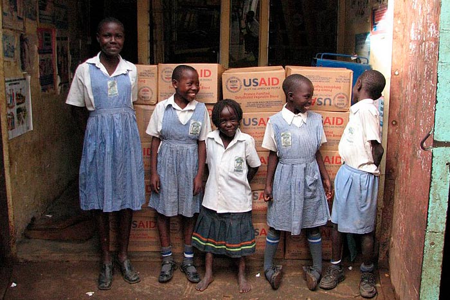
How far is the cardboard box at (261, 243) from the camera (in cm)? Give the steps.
Edges: (260, 222), (260, 258)
True span ≈ 28.6 cm
Span in the image = 258 − 222 = 36 px
Focal length ≈ 510 px
Depth = focal length × true span ÷ span in the image = 510 × 28.6 ÷ 36 = 405.2 cm
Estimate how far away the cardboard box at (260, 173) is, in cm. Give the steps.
Edges: (261, 151), (256, 190)
True span ≈ 30.9 cm
Span in the image = √((261 − 256)² + (190 − 151)²) = 39 px
Depth = focal length × true span ÷ span in the image = 510 × 30.9 ÷ 39 = 404.1 cm
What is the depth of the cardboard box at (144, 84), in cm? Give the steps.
Edges: (147, 65), (146, 104)
True span ≈ 30.7 cm
Span in the image = √((147 − 146)² + (104 − 65)²) = 39 px
Depth = focal length × true span ÷ span in the image = 510 × 30.7 ÷ 39 = 401.5 cm
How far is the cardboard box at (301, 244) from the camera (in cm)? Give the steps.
Edges: (284, 244), (331, 244)
True span ≈ 37.4 cm
Span in the image = 331 − 284 = 47 px
Depth = focal length × true span ÷ span in the image = 510 × 37.4 ÷ 47 = 405.8 cm
